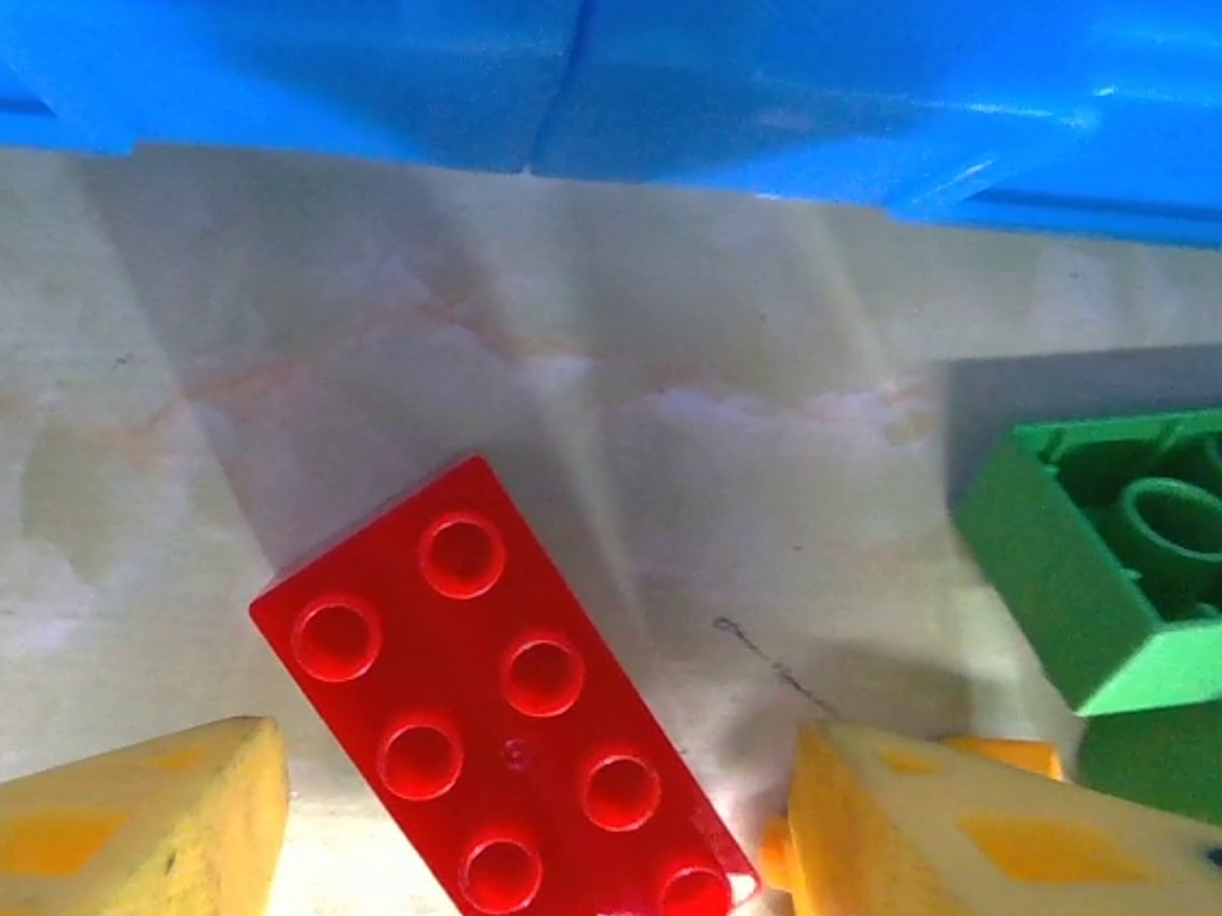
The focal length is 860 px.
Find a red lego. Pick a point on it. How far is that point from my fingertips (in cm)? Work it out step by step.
Where the fingertips would meet: pixel (537, 708), depth ≈ 9.5 cm
Red lego: pixel (517, 715), depth ≈ 9.5 cm
Ahead = object depth - fingertip depth = 9.5 - 9.5 = 0.0 cm
Right of the fingertips ≈ -0.2 cm
Down from the fingertips ≈ 0.1 cm
Straight-line distance = sqrt(ahead^2 + right^2 + down^2) = sqrt(0.0^2 + (-0.2)^2 + 0.1^2) = 0.2 cm
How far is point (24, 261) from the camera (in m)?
0.108
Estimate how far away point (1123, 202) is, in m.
0.093
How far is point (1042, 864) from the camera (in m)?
0.070
